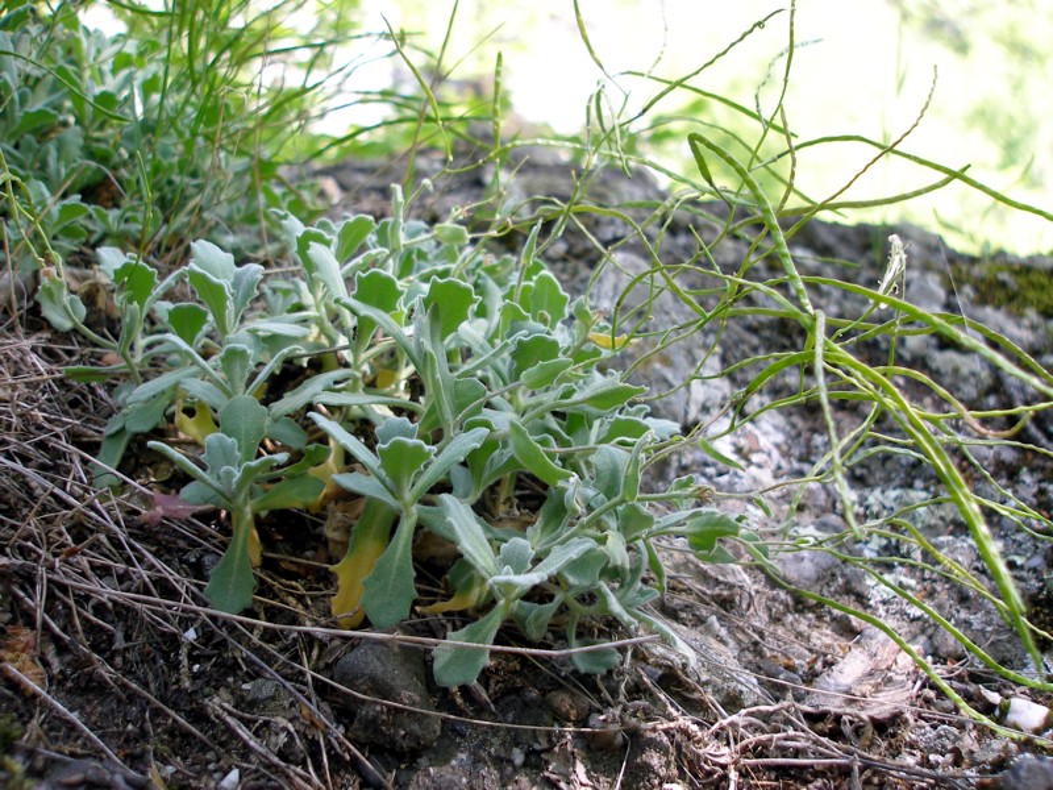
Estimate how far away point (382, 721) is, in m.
0.349
